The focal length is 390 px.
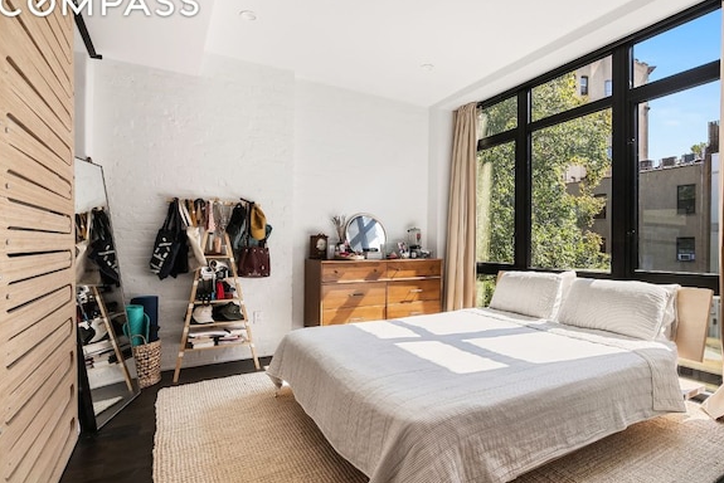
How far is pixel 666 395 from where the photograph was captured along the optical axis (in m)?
2.09

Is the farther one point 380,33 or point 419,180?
point 419,180

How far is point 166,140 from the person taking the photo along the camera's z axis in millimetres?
3399

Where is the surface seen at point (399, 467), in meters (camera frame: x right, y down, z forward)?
(0.14, 0.81, 1.41)

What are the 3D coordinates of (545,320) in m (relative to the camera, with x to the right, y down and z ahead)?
(1.45, 0.61, 3.02)

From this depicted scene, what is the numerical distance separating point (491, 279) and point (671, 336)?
74.0 inches

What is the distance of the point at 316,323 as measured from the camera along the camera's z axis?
149 inches

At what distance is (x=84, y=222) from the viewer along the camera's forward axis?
278 centimetres

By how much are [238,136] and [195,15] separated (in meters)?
1.21

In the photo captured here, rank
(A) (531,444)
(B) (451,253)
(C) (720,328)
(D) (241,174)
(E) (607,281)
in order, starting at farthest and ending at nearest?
(B) (451,253)
(D) (241,174)
(E) (607,281)
(C) (720,328)
(A) (531,444)

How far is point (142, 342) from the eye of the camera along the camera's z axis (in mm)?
3036

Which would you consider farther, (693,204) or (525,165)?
(525,165)

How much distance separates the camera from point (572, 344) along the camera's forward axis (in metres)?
2.36

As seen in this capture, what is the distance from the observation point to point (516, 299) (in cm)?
325

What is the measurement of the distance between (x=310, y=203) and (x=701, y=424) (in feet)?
11.6

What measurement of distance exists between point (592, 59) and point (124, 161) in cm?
403

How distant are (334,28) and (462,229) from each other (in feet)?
8.14

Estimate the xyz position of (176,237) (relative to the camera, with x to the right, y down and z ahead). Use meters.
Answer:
(-1.54, -0.04, 3.31)

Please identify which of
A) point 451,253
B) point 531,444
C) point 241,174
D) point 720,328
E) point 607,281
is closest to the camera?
point 531,444

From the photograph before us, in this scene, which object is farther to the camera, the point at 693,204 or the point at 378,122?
the point at 378,122

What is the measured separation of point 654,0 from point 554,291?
212cm

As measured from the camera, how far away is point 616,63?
305 centimetres

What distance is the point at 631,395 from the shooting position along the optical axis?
76.9 inches
